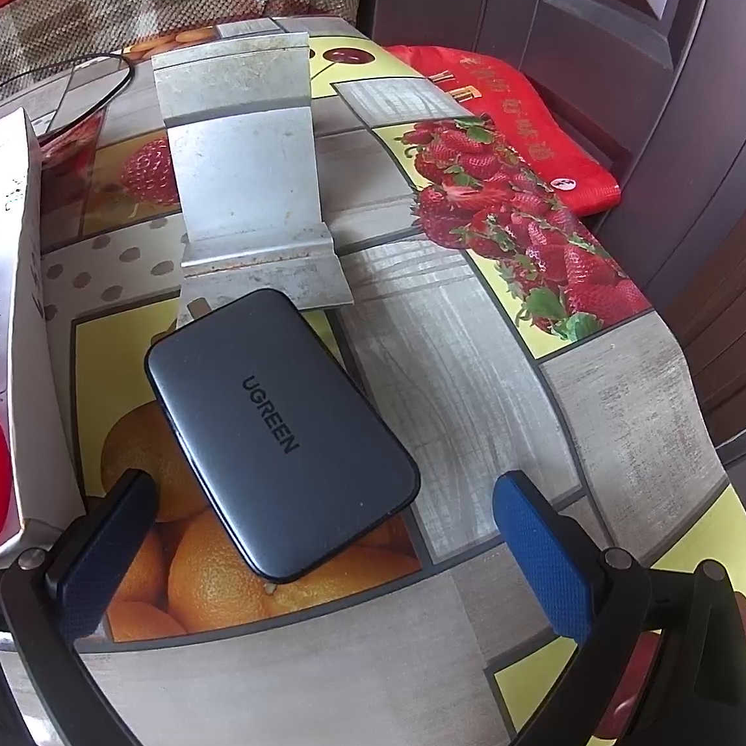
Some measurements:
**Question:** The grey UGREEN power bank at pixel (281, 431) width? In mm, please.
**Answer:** 40mm

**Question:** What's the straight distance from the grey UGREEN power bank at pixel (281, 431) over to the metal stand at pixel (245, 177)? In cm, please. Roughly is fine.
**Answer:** 10cm

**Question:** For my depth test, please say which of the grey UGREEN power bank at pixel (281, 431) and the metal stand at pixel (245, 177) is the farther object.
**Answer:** the metal stand

